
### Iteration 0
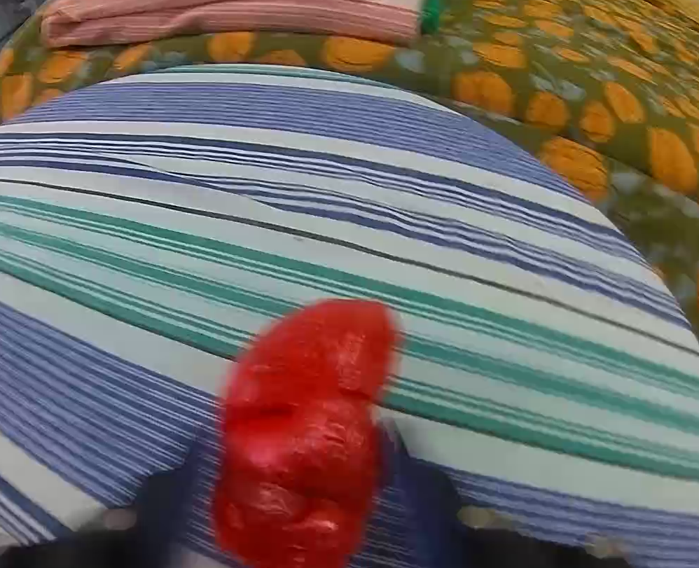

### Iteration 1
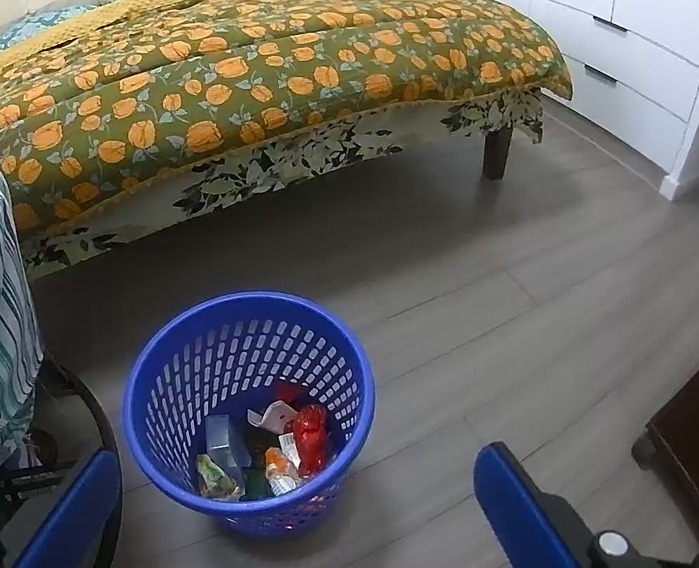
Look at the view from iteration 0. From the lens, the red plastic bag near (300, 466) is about 99 mm away.
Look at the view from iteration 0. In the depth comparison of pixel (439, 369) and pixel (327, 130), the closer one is pixel (439, 369).
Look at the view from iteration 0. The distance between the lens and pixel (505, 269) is 184 mm.
